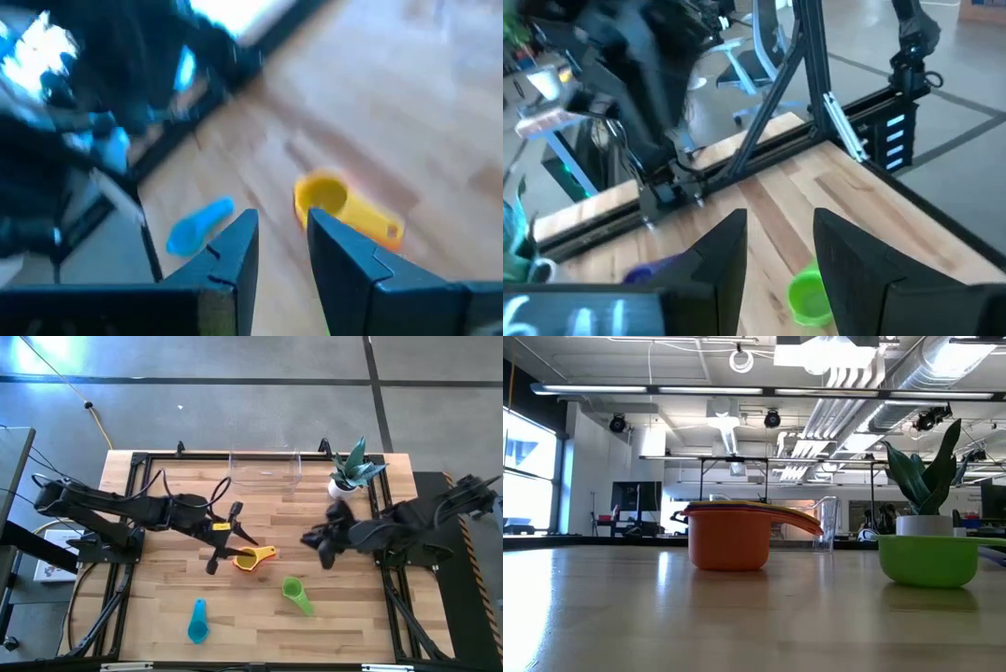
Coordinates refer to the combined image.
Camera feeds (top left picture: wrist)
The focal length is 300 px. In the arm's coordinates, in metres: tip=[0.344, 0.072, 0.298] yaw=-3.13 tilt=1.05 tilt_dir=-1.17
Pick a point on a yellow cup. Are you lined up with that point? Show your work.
Yellow cup: at (345, 209)
Going straight down, the gripper lands at: (424, 315)
Gap right in the picture ≈ -0.047 m
Gap up in the picture ≈ 0.112 m
Picture right, in the arm's axes = (cos(yaw), sin(yaw)) = (cos(-3.13), sin(-3.13)) = (-1.000, -0.012)
Picture up, in the arm's axes = (-sin(yaw), cos(yaw)) = (0.012, -1.000)
Move = gap right × picture right + gap up × picture up = -0.047 × (-1.000, -0.012) + 0.112 × (0.012, -1.000) = (0.048, -0.111) m
Goal = tip + move = (0.344, 0.072) + (0.048, -0.111) = (0.392, -0.039) m
Distance to move = √(0.048² + (-0.111)²) = 0.121 m
Lined up (within 0.02 m)? 0.121 ≥ 0.02, so no
